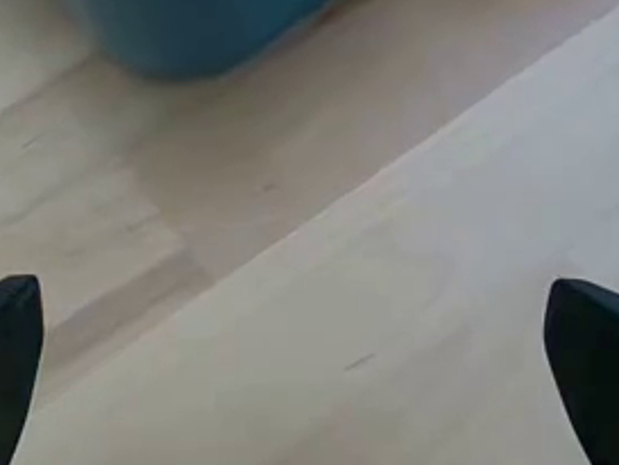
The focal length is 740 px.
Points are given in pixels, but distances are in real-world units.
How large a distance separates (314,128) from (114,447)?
0.352ft

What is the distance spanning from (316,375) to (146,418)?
0.047 metres

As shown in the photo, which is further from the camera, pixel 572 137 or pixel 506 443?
pixel 572 137

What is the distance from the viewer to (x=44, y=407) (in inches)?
7.54

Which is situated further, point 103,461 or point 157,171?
point 157,171

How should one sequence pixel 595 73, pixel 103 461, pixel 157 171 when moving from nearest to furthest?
pixel 103 461, pixel 157 171, pixel 595 73

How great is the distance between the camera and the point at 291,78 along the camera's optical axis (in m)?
0.227

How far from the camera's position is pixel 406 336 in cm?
20.8

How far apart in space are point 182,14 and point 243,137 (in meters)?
0.056

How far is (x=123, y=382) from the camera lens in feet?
0.643

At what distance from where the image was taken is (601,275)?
219 millimetres

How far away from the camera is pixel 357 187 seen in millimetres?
219

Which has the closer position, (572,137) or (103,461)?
(103,461)

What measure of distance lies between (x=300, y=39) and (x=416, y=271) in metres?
0.080

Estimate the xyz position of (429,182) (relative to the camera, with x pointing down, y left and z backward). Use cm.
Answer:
(-1.5, -3.4, -22.1)

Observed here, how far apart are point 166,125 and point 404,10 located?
85 millimetres

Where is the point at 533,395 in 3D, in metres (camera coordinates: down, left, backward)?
(0.043, -0.058, -0.207)

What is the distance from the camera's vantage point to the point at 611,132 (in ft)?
0.761

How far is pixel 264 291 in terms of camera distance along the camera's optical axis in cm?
20.7

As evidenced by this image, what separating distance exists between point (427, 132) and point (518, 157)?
1.07 inches

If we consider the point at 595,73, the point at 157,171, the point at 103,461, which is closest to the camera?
the point at 103,461

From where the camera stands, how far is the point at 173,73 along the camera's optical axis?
208 millimetres

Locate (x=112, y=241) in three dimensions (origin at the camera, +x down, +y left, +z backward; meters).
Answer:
(0.003, 0.057, -0.206)
